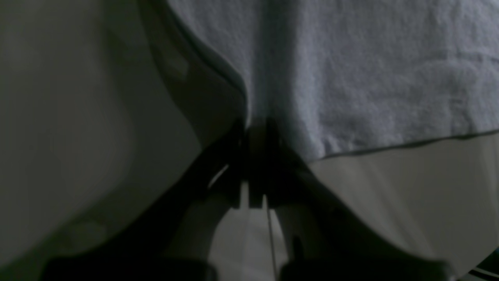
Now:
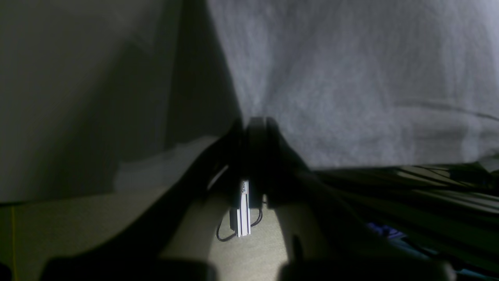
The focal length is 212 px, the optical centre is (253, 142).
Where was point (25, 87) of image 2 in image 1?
out of view
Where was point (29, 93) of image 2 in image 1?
out of view
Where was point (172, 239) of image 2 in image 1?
on the gripper
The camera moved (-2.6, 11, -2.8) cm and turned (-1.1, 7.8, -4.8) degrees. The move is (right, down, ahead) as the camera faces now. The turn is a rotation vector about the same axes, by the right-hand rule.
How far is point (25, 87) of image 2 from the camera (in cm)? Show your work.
Same point in image 1: out of view, so can't triangulate
Depth by eye ≈ 10.5 cm
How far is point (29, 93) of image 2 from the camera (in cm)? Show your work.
Same point in image 1: out of view, so can't triangulate
Depth by eye ≈ 10.5 cm
